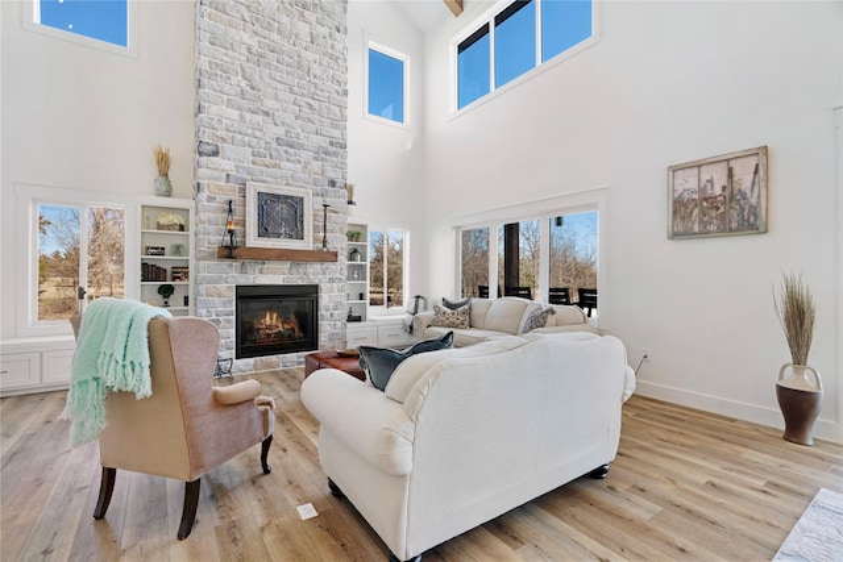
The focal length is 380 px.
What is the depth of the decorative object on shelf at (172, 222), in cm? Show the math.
Endpoints: (156, 221), (185, 224)
Actual size ≈ 36.7 cm
Size in the image = √((185 − 156)² + (224 − 221)²) = 29 px
Distance from the camera = focal length × actual size ÷ size in the image = 380 × 36.7 ÷ 29 = 480.9 cm
